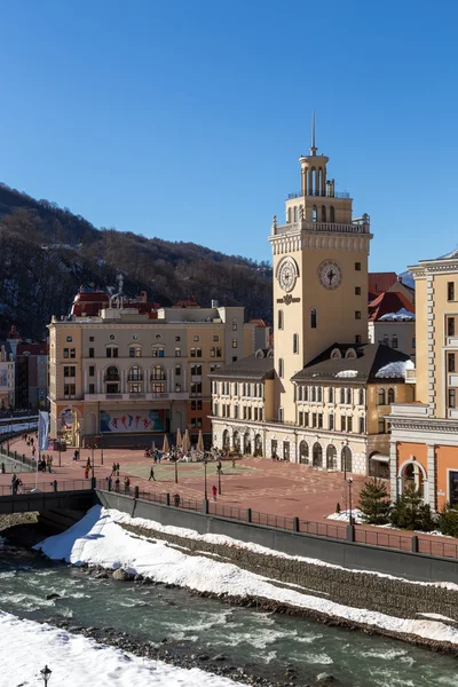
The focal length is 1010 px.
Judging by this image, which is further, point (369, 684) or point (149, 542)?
point (149, 542)

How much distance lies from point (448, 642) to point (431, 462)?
49.2ft

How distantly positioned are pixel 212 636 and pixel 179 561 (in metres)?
10.8

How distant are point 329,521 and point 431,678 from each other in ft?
52.5

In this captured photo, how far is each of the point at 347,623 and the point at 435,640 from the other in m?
4.30

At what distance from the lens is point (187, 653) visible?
39438mm

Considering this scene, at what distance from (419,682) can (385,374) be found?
3798 cm

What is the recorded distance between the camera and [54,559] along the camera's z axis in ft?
186

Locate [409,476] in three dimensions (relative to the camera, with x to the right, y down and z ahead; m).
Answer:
(9.74, 7.20, 54.53)

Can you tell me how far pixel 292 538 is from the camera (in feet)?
160

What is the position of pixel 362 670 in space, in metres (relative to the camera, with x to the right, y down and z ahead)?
(4.96, 12.15, 37.53)

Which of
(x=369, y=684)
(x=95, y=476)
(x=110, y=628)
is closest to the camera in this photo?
(x=369, y=684)

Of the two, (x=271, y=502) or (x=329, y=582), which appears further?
(x=271, y=502)

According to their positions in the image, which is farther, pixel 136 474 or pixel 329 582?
pixel 136 474

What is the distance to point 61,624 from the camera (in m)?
43.1

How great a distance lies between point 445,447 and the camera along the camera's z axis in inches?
2064

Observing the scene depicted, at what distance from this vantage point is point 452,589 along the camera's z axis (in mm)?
41094

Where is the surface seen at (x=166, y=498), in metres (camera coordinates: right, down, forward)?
(-3.64, 9.05, 58.94)

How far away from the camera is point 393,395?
73250 mm

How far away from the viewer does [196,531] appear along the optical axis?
178 feet

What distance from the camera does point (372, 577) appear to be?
145 feet

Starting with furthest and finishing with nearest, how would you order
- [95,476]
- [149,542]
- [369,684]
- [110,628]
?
[95,476], [149,542], [110,628], [369,684]

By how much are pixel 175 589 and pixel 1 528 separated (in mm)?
19646
